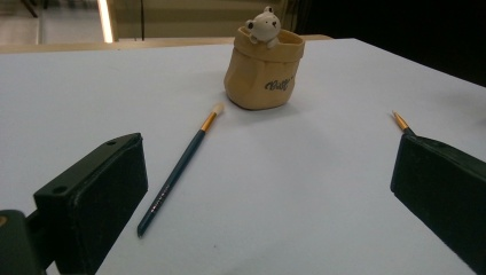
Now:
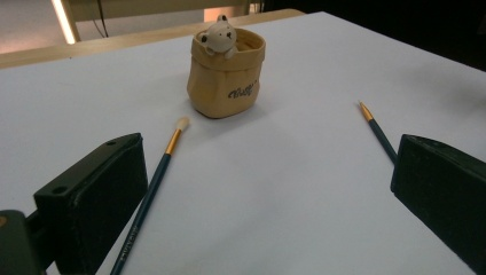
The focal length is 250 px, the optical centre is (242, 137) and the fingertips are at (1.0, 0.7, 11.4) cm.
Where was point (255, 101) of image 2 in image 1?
[288, 99]
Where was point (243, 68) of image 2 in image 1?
[282, 60]
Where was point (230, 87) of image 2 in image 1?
[268, 78]
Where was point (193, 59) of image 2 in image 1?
[234, 49]
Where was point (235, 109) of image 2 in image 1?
[270, 102]
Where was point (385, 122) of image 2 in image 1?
[421, 132]
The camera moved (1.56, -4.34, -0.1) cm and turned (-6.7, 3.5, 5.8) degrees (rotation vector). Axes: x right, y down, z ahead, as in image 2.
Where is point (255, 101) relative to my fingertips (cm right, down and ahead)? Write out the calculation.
In image 1: (288, 99)
Lens distortion: small
Corrected for the turn = (288, 99) rotated by (6.7, -3.5, -5.8) degrees = (268, 65)
Disparity in y = 65 - 101 = -36 px
Pixels from centre = 65 - 137 = -72 px
Depth = (focal length · move down - pixels from centre · move ahead) / disparity = (250 · (-4.34) - (-72) · (-0.1)) / (-36) = (-1085 - 7.2) / (-36) = -1092.2 / (-36) = 30.3 cm
Right of the camera = (x - centre x) · depth / focal length = (255 - 242) · 30.3 / 250 = 1.6 cm
Down from the camera = (y - centre y) · depth / focal length = (101 - 137) · 30.3 / 250 = -4.4 cm
Offset = (right, down, depth) - fingertips = (1.6, -4.4, 30.3) - (1.0, 0.7, 11.4) = (0.6, -5.1, 18.9) cm
Would the fingertips close on that exact spot? no
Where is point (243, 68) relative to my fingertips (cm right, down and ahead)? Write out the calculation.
In image 1: (282, 60)
Lens distortion: small
Corrected for the turn = (282, 60) rotated by (6.7, -3.5, -5.8) degrees = (258, 24)
Disparity in y = 24 - 68 = -44 px
Pixels from centre = 24 - 137 = -113 px
Depth = (focal length · move down - pixels from centre · move ahead) / disparity = (250 · (-4.34) - (-113) · (-0.1)) / (-44) = (-1085 - 11.3) / (-44) = -1096.3 / (-44) = 24.9 cm
Right of the camera = (x - centre x) · depth / focal length = (243 - 242) · 24.9 / 250 = 0.1 cm
Down from the camera = (y - centre y) · depth / focal length = (68 - 137) · 24.9 / 250 = -6.9 cm
Offset = (right, down, depth) - fingertips = (0.1, -6.9, 24.9) - (1.0, 0.7, 11.4) = (-0.9, -7.6, 13.5) cm
Would the fingertips close on that exact spot? no
